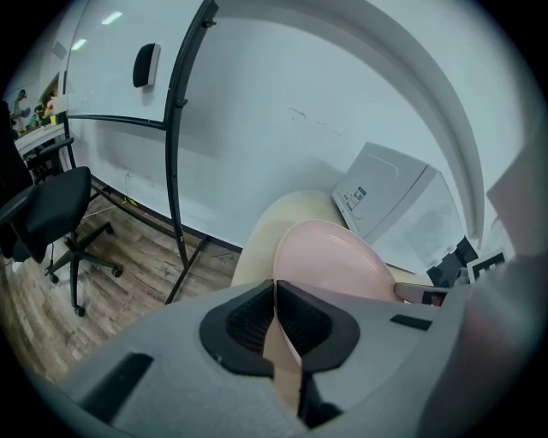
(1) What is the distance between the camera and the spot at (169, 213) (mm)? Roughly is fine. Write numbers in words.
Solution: eight hundred eighteen millimetres
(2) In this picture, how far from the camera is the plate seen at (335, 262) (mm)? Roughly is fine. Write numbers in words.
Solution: one hundred ninety millimetres
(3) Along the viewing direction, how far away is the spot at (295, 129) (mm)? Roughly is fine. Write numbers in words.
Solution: four hundred sixty-four millimetres
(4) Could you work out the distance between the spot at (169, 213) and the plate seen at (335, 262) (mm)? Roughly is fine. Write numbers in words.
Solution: one thousand eighty-three millimetres
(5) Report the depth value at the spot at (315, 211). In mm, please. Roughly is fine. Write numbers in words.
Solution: three hundred fifty-one millimetres
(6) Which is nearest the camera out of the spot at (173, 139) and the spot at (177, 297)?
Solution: the spot at (173, 139)
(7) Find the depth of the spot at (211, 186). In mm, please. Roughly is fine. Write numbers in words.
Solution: six hundred fifty-nine millimetres
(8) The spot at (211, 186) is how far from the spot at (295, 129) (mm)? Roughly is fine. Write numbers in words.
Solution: five hundred nine millimetres
